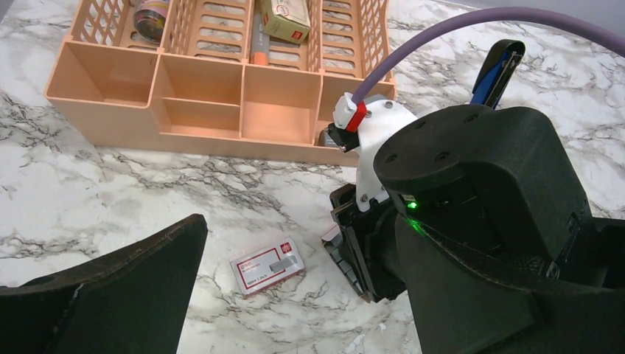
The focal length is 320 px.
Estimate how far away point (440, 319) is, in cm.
9.8
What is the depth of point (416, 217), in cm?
13.9
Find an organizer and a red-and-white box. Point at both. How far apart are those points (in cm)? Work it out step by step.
Organizer: pixel (111, 77), depth ≈ 33.6 cm
Red-and-white box: pixel (272, 265), depth ≈ 32.5 cm
Difference in the image plane ≈ 26.1 cm
Depth difference = 33.6 − 32.5 = 1.1 cm
Total distance = √(difference in the image plane² + depth difference²) = √(26.1² + 1.1²) = 26.1 cm
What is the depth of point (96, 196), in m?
0.33
